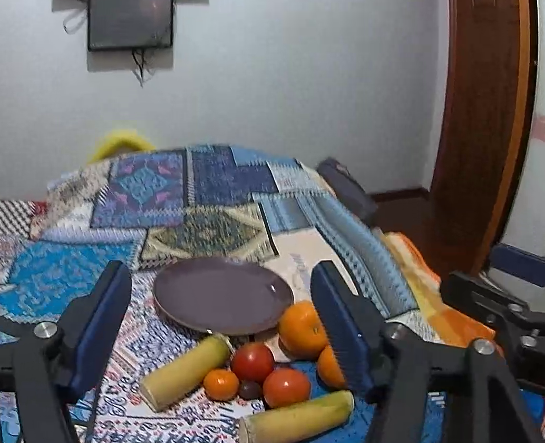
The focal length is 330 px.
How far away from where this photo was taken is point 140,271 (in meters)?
0.47

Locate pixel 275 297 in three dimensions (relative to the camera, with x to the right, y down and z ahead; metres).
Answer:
(0.006, 0.110, 0.459)

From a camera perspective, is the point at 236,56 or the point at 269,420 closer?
the point at 269,420

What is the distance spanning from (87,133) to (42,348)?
157.3cm

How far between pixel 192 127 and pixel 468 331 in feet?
4.82

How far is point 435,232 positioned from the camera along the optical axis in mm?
1946

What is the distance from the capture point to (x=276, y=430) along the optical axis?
23.4cm

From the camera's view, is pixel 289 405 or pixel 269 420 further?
pixel 289 405

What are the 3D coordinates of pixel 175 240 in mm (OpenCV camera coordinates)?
(-182, 37, 592)

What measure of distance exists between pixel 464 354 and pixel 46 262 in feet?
2.06

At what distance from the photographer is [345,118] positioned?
185.6cm

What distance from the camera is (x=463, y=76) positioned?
180.2 centimetres

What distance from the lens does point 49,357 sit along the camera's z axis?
6.1 cm

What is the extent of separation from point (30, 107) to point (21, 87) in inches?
4.41

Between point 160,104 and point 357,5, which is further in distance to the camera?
point 357,5

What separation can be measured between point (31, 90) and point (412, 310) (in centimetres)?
164.9

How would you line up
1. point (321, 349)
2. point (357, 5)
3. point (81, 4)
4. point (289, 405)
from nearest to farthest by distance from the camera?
point (289, 405) → point (321, 349) → point (81, 4) → point (357, 5)

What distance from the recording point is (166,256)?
0.53 metres

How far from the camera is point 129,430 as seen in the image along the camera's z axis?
0.23 m

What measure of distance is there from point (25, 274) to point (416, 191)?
2519mm

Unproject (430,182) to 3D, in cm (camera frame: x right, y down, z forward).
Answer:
(124.8, -26.7, 230.8)

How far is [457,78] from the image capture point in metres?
1.85

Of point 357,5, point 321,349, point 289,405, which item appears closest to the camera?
point 289,405
